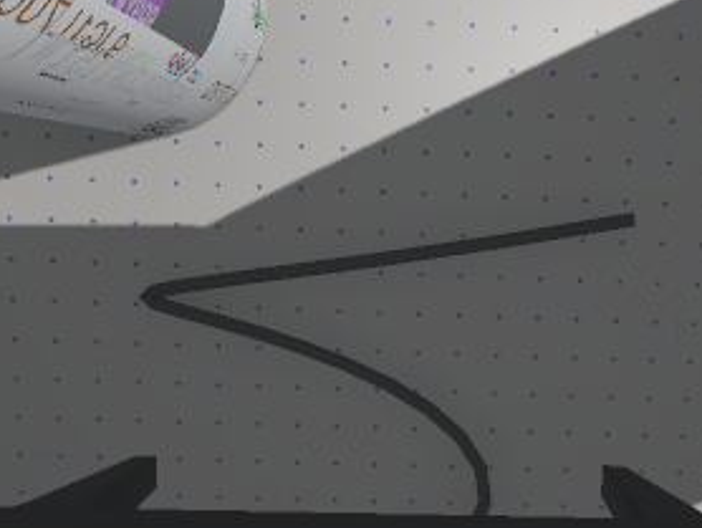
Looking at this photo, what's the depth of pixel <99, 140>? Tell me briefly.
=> Close to 20.1 cm.
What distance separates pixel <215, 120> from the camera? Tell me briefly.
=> 19.7 cm, roughly.
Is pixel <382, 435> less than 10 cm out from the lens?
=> No.
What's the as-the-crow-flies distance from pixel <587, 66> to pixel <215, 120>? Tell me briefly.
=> I get 10.3 cm.
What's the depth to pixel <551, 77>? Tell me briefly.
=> 18.7 cm.
